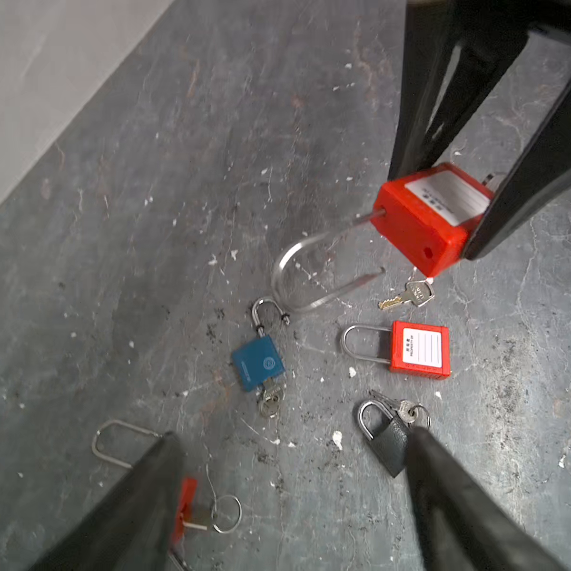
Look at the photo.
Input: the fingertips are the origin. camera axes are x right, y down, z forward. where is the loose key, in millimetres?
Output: (108, -29, 210)
